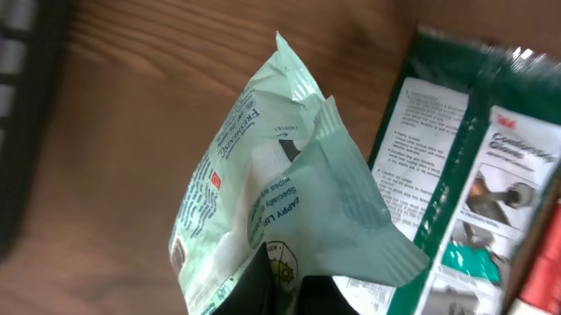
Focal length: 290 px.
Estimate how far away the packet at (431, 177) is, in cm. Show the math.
Physical size ~ 13.4 cm
Endpoints: (371, 160), (540, 208)
Size in the image = sqrt((540 - 371)**2 + (208 - 160)**2) = 176 px
Depth = focal length * physical size / size in the image = 290 * 13.4 / 176 = 22.1 cm
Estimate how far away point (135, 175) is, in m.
0.267
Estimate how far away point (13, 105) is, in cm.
23.7
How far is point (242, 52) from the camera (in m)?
0.257
